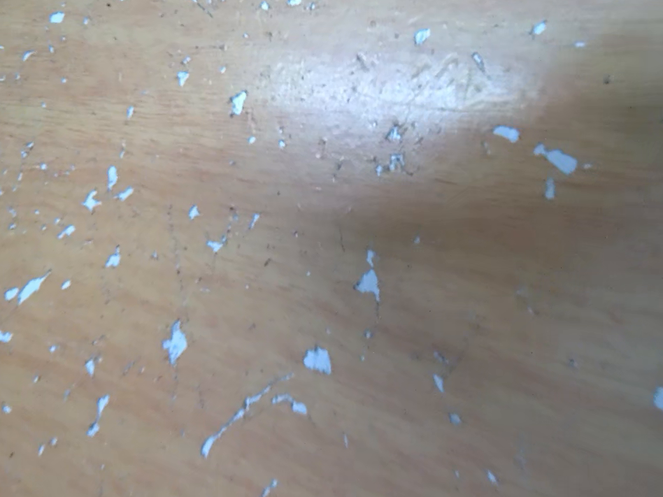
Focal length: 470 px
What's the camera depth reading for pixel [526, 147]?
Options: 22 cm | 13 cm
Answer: 13 cm
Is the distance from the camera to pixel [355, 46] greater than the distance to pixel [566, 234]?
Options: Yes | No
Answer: Yes
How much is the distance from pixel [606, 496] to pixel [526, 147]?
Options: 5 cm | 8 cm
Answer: 8 cm
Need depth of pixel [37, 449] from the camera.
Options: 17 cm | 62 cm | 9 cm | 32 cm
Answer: 17 cm
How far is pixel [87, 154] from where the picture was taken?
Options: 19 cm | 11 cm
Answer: 19 cm
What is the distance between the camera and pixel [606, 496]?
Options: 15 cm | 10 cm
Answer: 10 cm
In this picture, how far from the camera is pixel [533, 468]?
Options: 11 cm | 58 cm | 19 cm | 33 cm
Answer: 11 cm
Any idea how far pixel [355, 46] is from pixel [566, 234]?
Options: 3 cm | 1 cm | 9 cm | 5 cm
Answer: 9 cm
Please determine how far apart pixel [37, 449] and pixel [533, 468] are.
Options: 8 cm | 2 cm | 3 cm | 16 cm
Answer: 16 cm
